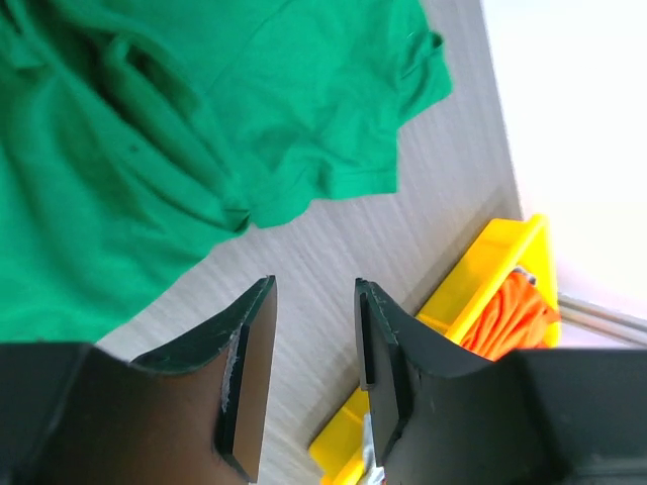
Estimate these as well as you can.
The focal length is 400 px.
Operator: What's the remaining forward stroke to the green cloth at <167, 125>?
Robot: about 0.073 metres
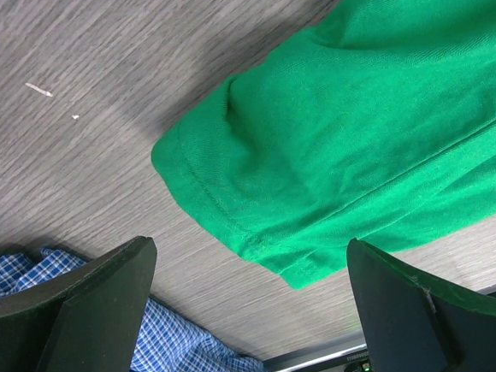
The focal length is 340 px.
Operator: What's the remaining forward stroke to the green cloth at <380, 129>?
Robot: about 0.034 metres
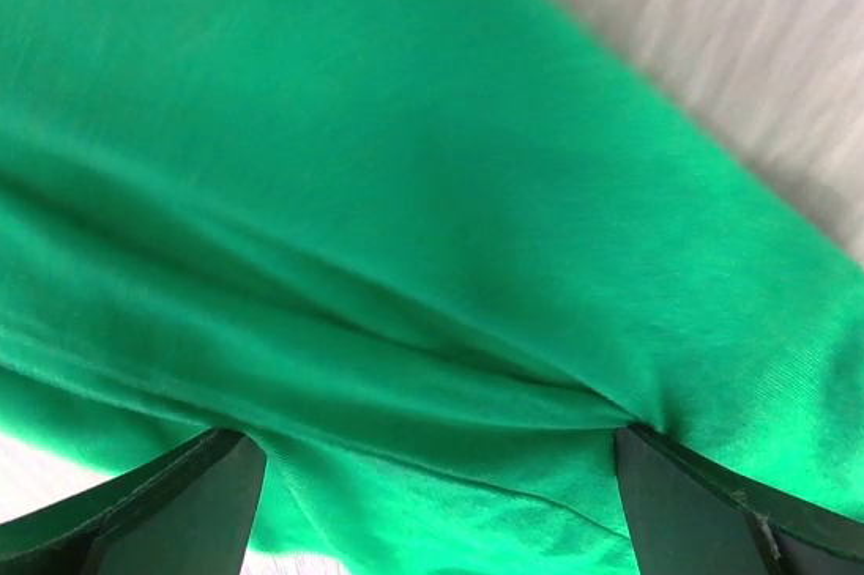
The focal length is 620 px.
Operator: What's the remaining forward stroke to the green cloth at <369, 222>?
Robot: about 0.006 metres
